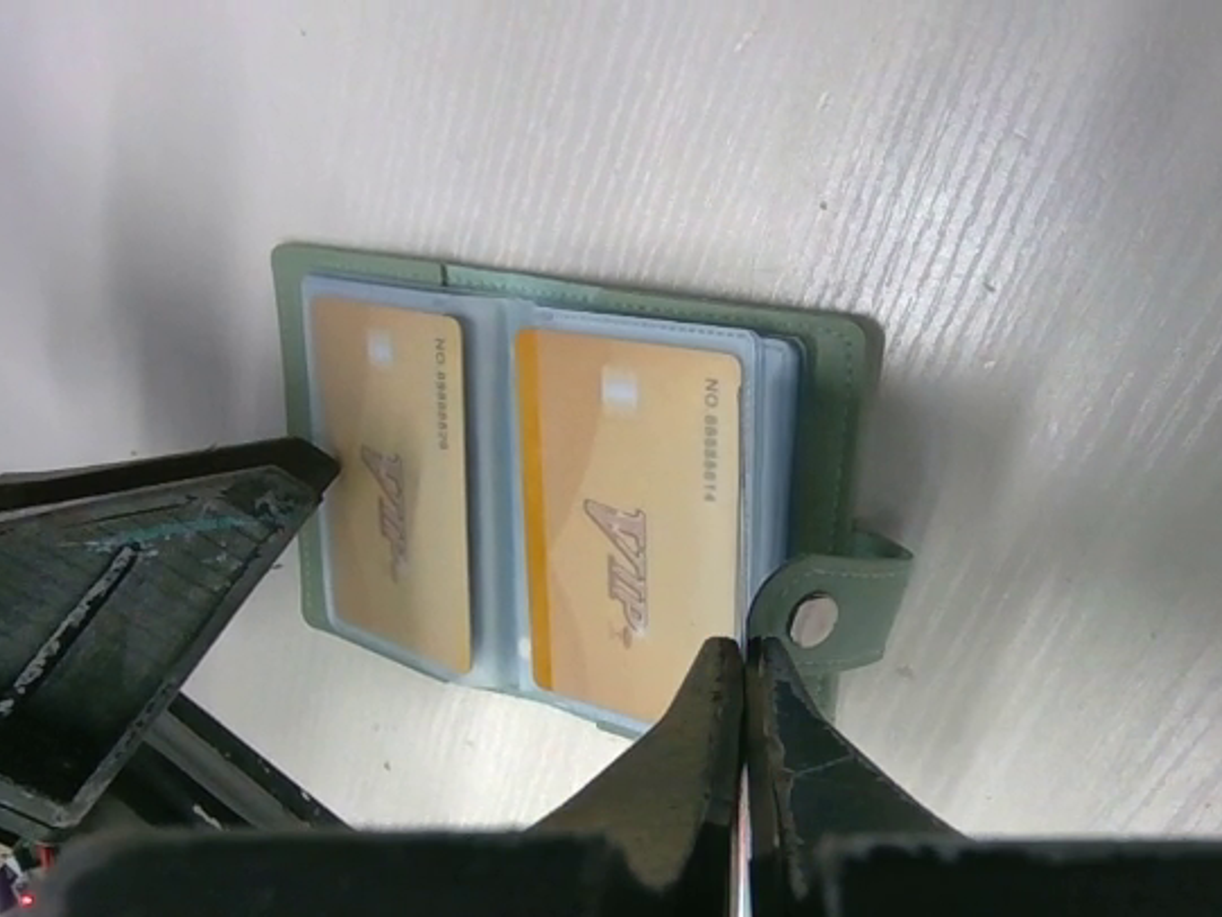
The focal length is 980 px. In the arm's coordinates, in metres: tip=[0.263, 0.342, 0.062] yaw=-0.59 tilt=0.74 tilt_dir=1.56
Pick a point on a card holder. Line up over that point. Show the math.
Card holder: pixel (821, 574)
Going straight down, the gripper lands at: (826, 593)
Offset right in the picture ~ -0.001 m
Offset up in the picture ~ 0.004 m
Picture right, in the arm's axes = (cos(yaw), sin(yaw)) = (cos(-0.59), sin(-0.59)) = (0.831, -0.556)
Picture up, in the arm's axes = (-sin(yaw), cos(yaw)) = (0.556, 0.831)
Move = offset right * picture right + offset up * picture up = -0.001 * (0.831, -0.556) + 0.004 * (0.556, 0.831) = (0.001, 0.004) m
Target = tip + move = (0.263, 0.342) + (0.001, 0.004) = (0.264, 0.346) m
Distance to move = sqrt(0.001**2 + 0.004**2) = 0.004 m
Lined up already (within 0.02 m)? 0.004 < 0.02, so yes
